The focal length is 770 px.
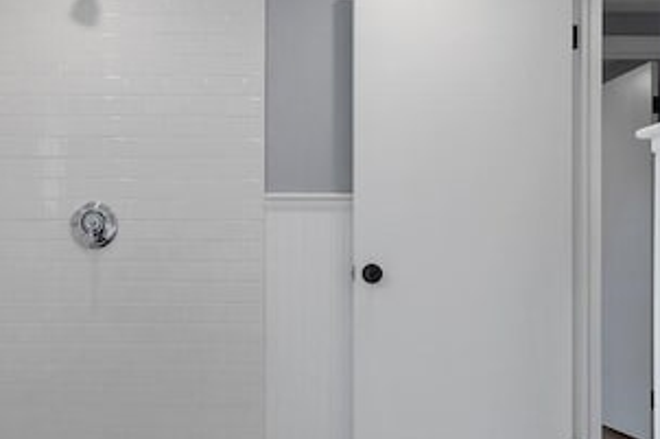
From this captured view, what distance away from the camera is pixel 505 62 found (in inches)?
124

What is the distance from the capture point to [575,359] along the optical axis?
3188mm

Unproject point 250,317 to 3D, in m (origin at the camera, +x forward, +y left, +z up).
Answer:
(3.11, 0.33, -0.40)

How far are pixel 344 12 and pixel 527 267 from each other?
1.25 metres

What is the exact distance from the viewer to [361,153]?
3.10m

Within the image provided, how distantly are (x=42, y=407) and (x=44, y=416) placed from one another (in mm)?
37

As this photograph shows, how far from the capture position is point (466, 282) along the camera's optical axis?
3097mm

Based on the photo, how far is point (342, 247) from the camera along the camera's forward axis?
3.21 m

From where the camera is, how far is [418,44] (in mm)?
3122

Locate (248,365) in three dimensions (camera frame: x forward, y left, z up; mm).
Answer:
(3099, 334, -595)

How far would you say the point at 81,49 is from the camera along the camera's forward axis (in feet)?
9.97

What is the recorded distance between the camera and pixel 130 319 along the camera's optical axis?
302 centimetres

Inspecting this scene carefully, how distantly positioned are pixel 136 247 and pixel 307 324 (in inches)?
29.9

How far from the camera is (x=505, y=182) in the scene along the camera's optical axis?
313cm

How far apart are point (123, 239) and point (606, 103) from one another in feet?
11.0

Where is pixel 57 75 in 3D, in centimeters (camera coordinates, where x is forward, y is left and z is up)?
(302, 109, 58)

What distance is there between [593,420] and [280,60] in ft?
6.16

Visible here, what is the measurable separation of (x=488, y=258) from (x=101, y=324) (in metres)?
1.53
